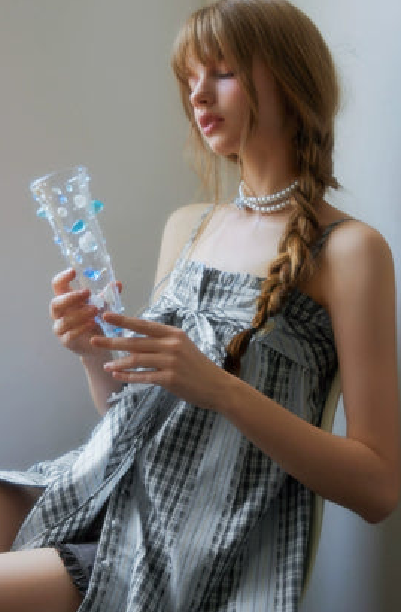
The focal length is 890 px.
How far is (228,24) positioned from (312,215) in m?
0.30

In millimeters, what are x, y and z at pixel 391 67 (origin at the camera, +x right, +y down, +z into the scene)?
(310, -387, 1437)

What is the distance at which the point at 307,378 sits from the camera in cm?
123

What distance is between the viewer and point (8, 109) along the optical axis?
5.19 ft

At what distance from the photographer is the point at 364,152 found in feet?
4.94

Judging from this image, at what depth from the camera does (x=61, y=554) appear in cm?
113

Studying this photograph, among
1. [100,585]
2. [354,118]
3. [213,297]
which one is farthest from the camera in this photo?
[354,118]

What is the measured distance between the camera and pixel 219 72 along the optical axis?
1.29m

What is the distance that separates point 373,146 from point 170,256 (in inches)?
15.2

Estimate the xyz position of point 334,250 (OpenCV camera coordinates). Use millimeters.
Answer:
(182, -75, 1207)

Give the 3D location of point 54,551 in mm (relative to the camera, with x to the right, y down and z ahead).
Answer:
(-184, 310, 1137)

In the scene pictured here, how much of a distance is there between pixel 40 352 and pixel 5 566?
62cm

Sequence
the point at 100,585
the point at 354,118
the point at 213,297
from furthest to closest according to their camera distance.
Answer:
the point at 354,118
the point at 213,297
the point at 100,585

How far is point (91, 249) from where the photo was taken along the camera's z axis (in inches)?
43.2

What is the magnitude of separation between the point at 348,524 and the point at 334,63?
2.59 ft

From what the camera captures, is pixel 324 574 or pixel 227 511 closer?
pixel 227 511

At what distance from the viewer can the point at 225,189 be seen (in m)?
1.82

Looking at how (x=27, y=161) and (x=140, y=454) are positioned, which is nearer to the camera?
(x=140, y=454)

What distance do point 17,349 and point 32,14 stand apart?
0.61 m

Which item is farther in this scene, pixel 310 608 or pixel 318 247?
pixel 310 608

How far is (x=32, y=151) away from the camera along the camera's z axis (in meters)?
1.61

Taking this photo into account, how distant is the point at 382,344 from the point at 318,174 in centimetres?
29

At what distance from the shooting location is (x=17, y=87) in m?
1.59
